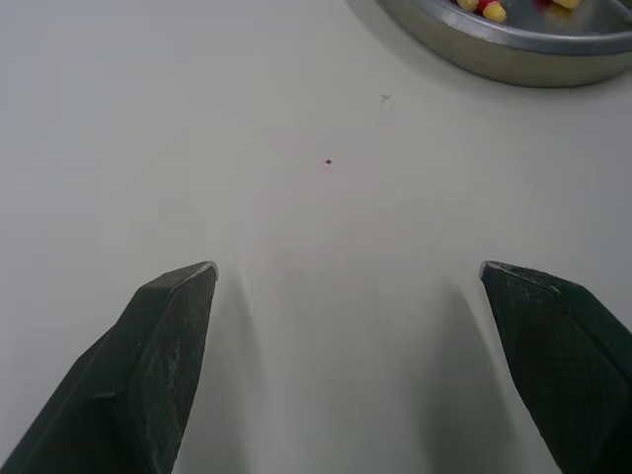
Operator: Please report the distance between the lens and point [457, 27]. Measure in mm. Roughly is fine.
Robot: It's about 146 mm away.
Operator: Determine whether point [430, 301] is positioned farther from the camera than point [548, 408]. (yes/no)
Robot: Yes
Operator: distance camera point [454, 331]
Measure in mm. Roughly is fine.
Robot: 106 mm.
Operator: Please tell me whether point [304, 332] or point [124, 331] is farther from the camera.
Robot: Point [304, 332] is farther.
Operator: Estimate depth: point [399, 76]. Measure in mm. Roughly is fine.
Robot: Its depth is about 153 mm.
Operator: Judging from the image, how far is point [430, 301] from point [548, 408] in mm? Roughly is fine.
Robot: Around 41 mm, point to point.
